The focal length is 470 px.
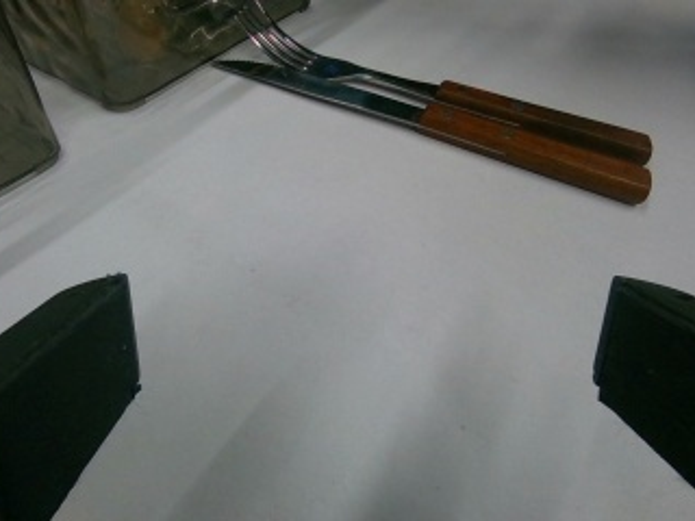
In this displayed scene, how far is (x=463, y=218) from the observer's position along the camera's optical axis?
0.191 metres

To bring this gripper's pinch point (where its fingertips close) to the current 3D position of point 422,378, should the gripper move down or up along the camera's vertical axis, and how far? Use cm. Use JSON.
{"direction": "down", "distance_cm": 2.9}

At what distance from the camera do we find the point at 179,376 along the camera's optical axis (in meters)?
0.135

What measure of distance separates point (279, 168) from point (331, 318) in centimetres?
7.4

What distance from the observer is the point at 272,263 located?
0.164 meters

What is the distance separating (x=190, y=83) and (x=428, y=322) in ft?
0.530

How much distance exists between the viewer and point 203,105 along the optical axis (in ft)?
0.705

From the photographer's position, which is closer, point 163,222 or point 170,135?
point 163,222

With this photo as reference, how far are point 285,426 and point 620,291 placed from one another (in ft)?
0.296

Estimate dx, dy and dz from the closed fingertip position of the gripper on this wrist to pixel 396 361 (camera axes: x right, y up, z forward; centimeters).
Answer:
(1.1, -2.4, 3.4)

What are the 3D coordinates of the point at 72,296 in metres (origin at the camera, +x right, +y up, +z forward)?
(-0.047, -0.006, 0.078)

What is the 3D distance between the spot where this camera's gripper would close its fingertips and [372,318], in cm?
4.4

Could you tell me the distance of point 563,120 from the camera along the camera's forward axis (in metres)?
0.220

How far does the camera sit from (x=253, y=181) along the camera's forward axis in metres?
0.188

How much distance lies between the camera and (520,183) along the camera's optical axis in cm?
20.8

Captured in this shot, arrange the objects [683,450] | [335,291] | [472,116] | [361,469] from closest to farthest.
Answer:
[683,450] → [361,469] → [335,291] → [472,116]

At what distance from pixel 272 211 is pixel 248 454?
9.0 cm

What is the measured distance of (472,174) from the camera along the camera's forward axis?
0.208 m

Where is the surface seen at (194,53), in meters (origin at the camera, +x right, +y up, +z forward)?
(-0.073, 0.099, 0.220)

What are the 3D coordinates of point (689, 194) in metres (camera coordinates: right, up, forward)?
(0.154, 0.030, 0.219)

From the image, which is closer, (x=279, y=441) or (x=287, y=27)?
(x=279, y=441)

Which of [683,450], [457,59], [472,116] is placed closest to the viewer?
[683,450]

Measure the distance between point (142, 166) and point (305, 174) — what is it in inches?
2.59

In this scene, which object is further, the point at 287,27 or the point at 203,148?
the point at 287,27

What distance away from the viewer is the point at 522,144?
20.8 centimetres

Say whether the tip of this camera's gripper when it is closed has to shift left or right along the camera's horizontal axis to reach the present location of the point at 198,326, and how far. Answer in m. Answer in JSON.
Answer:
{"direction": "left", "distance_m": 0.050}
